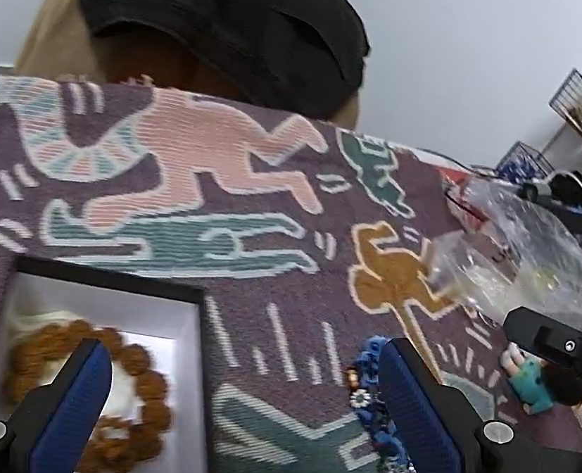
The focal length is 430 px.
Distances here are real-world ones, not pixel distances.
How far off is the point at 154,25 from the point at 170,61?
0.12 meters

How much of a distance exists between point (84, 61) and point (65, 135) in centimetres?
20.8

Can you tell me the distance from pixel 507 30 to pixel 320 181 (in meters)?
0.80

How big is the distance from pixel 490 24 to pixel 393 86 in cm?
36.2

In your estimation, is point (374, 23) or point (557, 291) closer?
point (557, 291)

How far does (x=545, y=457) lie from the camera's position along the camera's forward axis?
71 mm

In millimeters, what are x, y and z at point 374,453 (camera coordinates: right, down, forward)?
(61, 151, 272)

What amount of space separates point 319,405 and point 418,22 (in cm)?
115.8

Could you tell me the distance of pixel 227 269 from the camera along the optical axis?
32.2 cm

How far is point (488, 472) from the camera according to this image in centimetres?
7.0

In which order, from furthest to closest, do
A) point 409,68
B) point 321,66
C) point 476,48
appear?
point 409,68 > point 476,48 > point 321,66

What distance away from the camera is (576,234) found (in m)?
0.48

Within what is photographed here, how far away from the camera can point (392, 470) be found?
0.27m

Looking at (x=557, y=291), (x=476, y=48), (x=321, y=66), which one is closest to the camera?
(x=557, y=291)

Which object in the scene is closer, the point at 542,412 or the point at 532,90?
the point at 542,412

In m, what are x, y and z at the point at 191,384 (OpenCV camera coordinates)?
(-0.049, 0.075, 0.206)

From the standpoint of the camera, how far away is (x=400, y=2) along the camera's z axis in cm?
115.2

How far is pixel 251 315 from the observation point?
30.4 cm

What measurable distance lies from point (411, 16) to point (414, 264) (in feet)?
3.23

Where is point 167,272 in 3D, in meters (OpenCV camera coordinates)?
(-0.085, 0.026, 0.293)

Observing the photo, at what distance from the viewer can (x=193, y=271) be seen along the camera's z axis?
0.30 meters

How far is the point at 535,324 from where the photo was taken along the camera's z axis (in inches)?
7.56

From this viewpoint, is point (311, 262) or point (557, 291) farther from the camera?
point (557, 291)
